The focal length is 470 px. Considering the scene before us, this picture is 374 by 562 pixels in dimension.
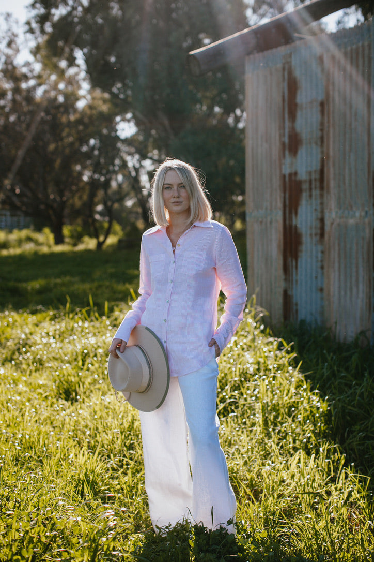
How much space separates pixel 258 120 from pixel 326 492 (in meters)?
4.80

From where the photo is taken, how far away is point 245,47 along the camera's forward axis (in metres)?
6.23

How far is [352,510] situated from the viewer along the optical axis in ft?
9.76

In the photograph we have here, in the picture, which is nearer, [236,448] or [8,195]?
[236,448]

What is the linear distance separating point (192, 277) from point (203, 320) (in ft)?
0.83

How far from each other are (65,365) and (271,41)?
490cm

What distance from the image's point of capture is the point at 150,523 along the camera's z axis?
2967 millimetres

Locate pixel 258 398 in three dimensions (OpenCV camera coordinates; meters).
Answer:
(0.64, 1.05, 4.17)

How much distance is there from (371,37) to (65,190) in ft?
71.9

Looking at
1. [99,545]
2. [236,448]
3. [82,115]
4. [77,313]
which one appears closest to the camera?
[99,545]

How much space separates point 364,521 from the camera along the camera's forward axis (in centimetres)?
284

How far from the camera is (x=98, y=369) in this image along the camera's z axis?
17.1ft

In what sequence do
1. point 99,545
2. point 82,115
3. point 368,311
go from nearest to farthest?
point 99,545, point 368,311, point 82,115

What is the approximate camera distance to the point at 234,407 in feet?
13.7

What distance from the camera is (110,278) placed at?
11.9 meters

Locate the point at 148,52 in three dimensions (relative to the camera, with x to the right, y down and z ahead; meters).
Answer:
(-1.41, -8.36, 17.02)

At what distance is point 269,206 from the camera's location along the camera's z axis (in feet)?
20.4

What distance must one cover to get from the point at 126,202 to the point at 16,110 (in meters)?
27.1

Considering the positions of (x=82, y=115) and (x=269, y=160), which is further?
(x=82, y=115)

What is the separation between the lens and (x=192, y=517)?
8.48ft

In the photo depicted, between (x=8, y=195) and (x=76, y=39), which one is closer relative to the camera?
(x=76, y=39)

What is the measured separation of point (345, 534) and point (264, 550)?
1.64 ft

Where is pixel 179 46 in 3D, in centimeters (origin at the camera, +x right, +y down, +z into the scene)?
(-27, -851, 1695)
